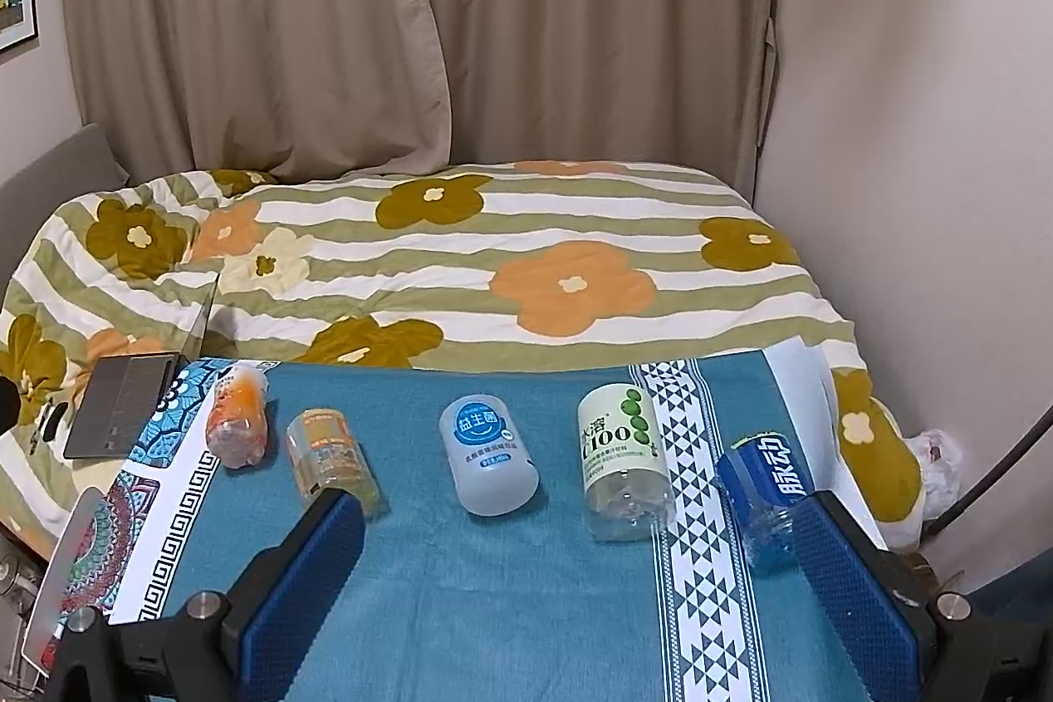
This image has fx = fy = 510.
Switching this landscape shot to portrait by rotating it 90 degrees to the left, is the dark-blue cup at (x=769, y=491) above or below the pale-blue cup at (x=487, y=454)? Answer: above
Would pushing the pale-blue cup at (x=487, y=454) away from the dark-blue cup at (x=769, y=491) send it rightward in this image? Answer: no
